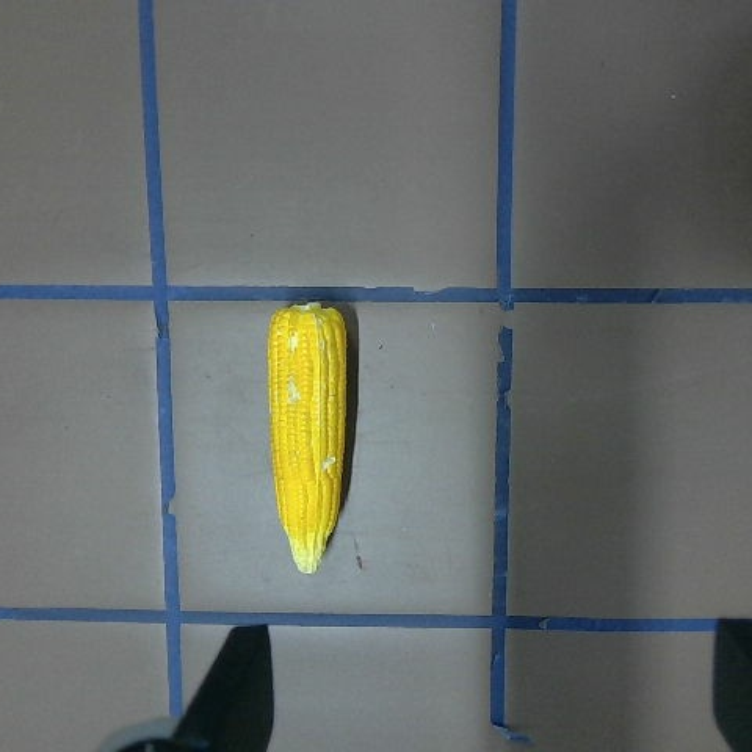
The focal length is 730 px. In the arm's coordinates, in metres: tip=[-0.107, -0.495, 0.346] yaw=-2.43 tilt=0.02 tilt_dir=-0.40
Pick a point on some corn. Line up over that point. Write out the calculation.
Corn: pixel (306, 356)
Spot straight below the gripper: (457, 415)
Offset right in the picture ≈ -0.095 m
Offset up in the picture ≈ 0.046 m
Picture right, in the arm's axes = (cos(yaw), sin(yaw)) = (cos(-2.43), sin(-2.43)) = (-0.757, -0.653)
Picture up, in the arm's axes = (-sin(yaw), cos(yaw)) = (0.653, -0.757)
Move = offset right * picture right + offset up * picture up = -0.095 * (-0.757, -0.653) + 0.046 * (0.653, -0.757) = (0.102, 0.027) m
New position = tip + move = (-0.107, -0.495) + (0.102, 0.027) = (-0.005, -0.468) m
Distance to move = sqrt(0.102^2 + 0.027^2) = 0.106 m
Lined up already (within 0.02 m)? 0.106 >= 0.02, so no
